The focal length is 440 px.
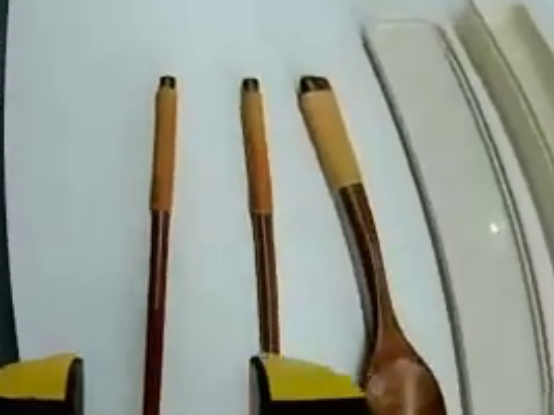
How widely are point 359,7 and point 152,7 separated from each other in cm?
11.5

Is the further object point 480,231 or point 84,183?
point 480,231

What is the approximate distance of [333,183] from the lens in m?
0.19

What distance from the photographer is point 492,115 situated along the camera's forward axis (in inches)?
8.63

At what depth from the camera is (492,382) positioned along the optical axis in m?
0.18

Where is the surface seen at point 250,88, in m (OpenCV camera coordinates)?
(-0.011, -0.053, 0.191)

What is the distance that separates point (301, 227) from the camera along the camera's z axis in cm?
18.0

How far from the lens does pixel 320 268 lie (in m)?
0.18

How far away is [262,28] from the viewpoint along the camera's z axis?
20.8cm

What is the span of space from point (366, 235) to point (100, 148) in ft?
0.38

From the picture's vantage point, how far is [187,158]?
0.584 ft

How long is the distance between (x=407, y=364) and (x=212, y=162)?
4.54 inches

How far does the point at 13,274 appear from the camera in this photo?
5.78 inches

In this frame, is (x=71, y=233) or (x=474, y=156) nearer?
(x=71, y=233)

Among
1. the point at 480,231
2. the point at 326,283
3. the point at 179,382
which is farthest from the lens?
the point at 480,231

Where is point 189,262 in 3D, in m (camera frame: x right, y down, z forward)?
(-0.033, 0.021, 0.165)

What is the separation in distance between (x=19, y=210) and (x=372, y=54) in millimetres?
186

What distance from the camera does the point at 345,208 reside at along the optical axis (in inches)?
7.17

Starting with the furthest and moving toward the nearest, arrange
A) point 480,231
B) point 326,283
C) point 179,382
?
point 480,231, point 326,283, point 179,382

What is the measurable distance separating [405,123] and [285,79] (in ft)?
0.20

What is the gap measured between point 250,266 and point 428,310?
81 mm

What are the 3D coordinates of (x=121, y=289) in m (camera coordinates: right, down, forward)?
(-0.057, 0.032, 0.156)
